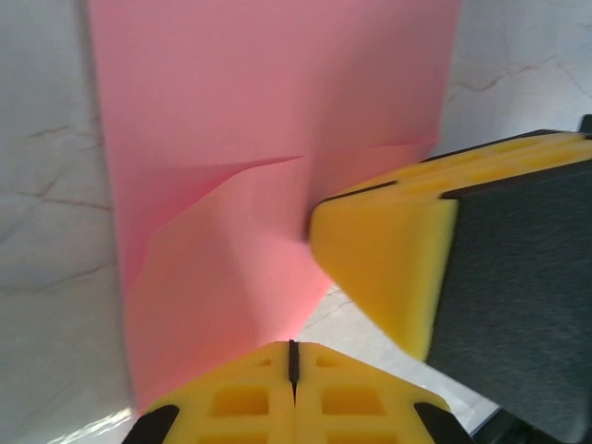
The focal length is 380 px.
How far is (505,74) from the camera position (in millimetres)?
134

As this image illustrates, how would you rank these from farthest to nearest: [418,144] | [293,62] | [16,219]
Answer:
[418,144] → [293,62] → [16,219]

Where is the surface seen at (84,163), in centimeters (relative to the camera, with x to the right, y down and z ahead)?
(-3.7, -1.0, 6.4)

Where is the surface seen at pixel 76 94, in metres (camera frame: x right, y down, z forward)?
(-0.036, -0.021, 0.060)

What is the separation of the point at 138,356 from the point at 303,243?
0.05m

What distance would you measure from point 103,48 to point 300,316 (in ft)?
0.27

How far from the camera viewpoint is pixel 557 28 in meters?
0.14

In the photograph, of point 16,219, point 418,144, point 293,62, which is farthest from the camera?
point 418,144

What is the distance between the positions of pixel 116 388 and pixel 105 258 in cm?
3.3

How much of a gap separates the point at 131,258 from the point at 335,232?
45 mm

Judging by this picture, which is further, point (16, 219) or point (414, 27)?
point (414, 27)

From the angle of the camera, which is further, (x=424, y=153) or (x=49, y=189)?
(x=424, y=153)

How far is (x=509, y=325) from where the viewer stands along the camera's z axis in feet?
0.23

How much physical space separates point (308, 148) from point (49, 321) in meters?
0.07

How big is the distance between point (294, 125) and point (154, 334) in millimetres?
58

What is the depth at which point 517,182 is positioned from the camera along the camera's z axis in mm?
64

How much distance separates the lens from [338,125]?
9.5 centimetres

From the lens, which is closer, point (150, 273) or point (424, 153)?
point (150, 273)

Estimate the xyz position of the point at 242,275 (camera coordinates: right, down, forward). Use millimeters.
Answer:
(-13, 13, 93)

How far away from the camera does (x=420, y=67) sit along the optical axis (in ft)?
0.35

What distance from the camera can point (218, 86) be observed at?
0.07m

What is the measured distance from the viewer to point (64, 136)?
6.1 cm

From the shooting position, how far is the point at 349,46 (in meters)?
0.09
